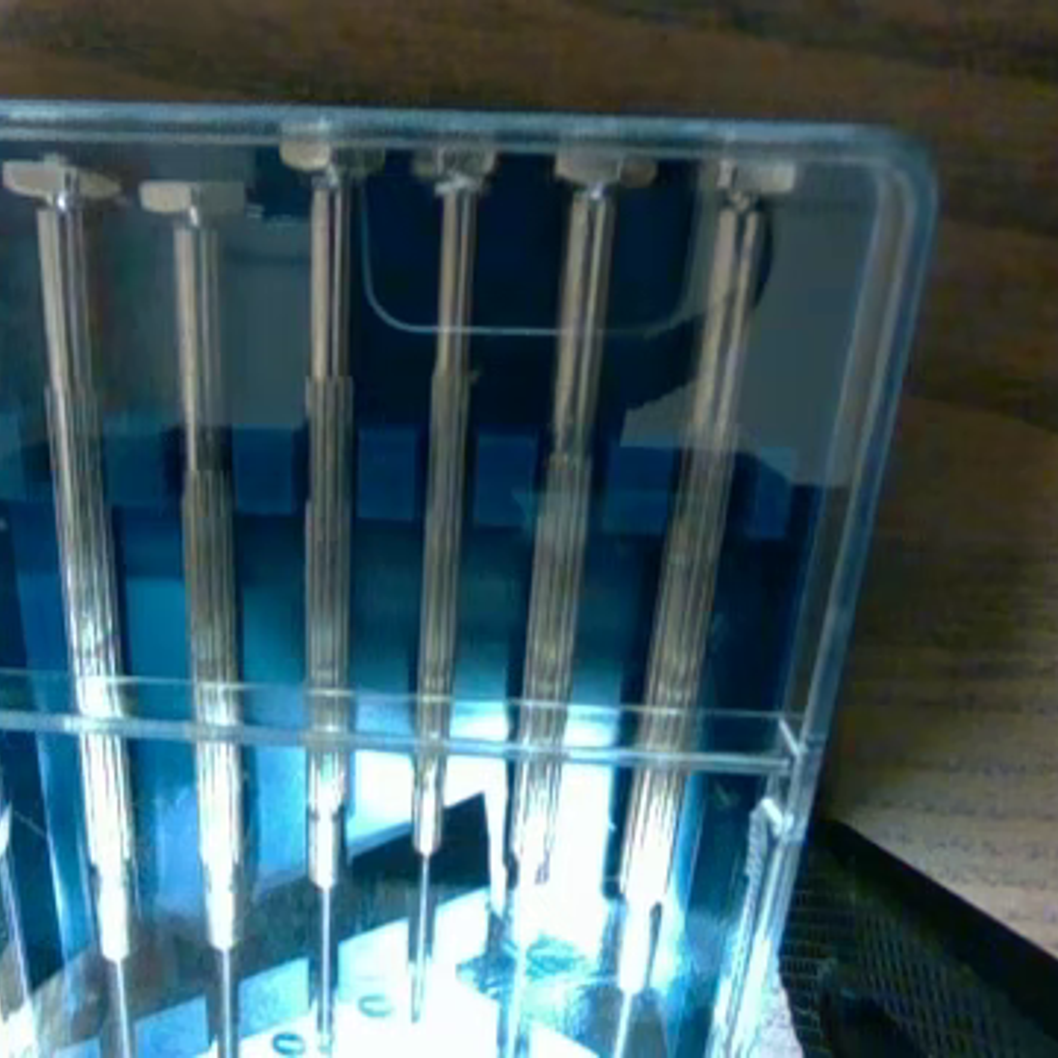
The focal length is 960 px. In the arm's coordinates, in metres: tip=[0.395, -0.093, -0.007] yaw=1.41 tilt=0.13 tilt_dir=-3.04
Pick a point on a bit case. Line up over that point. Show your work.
Bit case: at (389, 395)
Going straight down, the gripper lands at: (382, 867)
Error right in the picture ~ 0.000 m
Error up in the picture ~ 0.050 m
Picture right, in the arm's axes = (cos(yaw), sin(yaw)) = (cos(1.41), sin(1.41)) = (0.160, 0.987)
Picture up, in the arm's axes = (-sin(yaw), cos(yaw)) = (-0.987, 0.160)
Move = error right * picture right + error up * picture up = 0.000 * (0.160, 0.987) + 0.050 * (-0.987, 0.160) = (-0.049, 0.008) m
Target = tip + move = (0.395, -0.093) + (-0.049, 0.008) = (0.346, -0.085) m
Distance to move = sqrt((-0.049)**2 + 0.008**2) = 0.050 m
Already lined up (within 0.02 m)? 0.050 >= 0.02, so no
